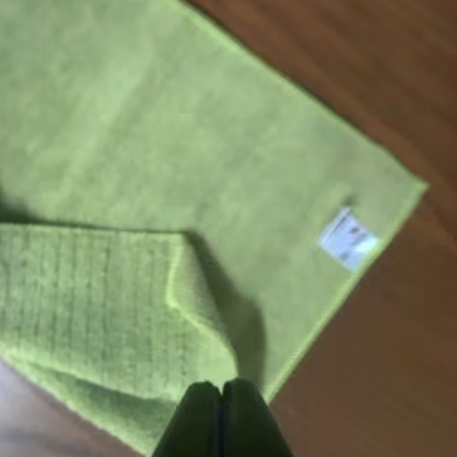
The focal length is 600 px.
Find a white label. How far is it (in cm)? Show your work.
Position in the image: (347, 239)
Endpoints: (330, 223), (366, 257)
Size in pixels = sqrt((366 - 330)**2 + (257 - 223)**2) = 50 px
Real size ~ 2.4 cm
Distance from the camera = focal length * real size / size in pixels = 600 * 2.4 / 50 = 28.8 cm
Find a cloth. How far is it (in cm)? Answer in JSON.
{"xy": [68, 182], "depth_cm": 28.9}
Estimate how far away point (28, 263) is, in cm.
27.9
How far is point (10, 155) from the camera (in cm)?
28.8
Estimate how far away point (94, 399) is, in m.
0.284
